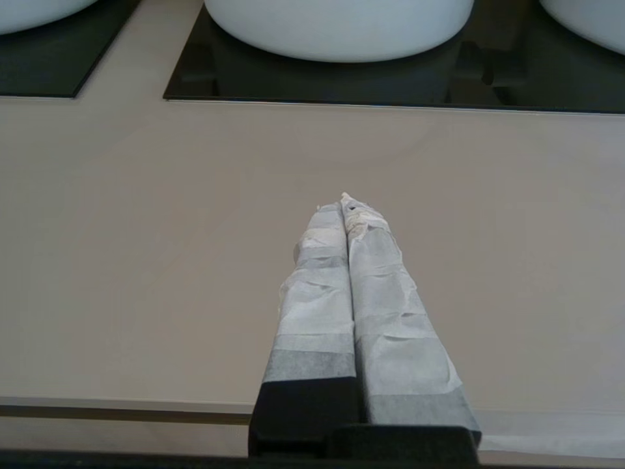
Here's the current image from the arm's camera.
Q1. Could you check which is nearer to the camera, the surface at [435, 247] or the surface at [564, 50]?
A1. The surface at [435, 247].

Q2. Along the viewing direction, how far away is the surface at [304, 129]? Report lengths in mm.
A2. 347 millimeters.

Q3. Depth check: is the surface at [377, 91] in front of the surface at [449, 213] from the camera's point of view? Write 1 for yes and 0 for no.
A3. 0

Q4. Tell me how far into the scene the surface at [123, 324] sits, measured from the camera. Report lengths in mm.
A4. 240 millimeters.

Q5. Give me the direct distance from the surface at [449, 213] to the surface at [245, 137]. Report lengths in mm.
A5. 170 millimeters.

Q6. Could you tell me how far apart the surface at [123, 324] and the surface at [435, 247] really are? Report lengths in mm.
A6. 197 millimeters.

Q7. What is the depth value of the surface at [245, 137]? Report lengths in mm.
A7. 341 millimeters.

